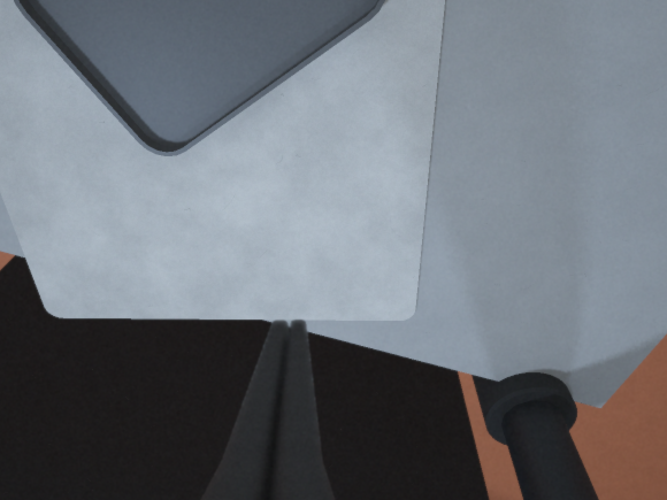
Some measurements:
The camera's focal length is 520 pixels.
| range offset the spot at pixel 596,402 behind the tray seen at 191,39 | 0.18 metres |
| depth of the spot at pixel 533,17 | 0.34 metres |
| depth of the spot at pixel 659,170 | 0.40 metres |
| measured depth of the spot at pixel 335,372 | 0.82 metres |
